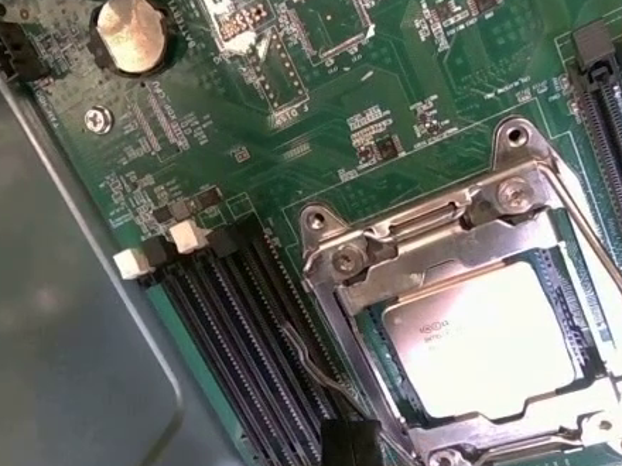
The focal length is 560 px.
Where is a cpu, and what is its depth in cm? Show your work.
Position in the image: (486, 345)
Opposite edges: (410, 380), (554, 313)
Size in pixels = √((554 - 410)² + (380 - 313)²) = 159 px
Actual size ≈ 4.2 cm
Depth = focal length · actual size / size in pixels = 560 · 4.2 / 159 = 14.8 cm
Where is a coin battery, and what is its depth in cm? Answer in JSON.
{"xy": [132, 33], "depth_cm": 14.5}
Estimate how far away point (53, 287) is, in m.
0.150
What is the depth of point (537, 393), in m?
0.151
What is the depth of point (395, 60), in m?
0.137
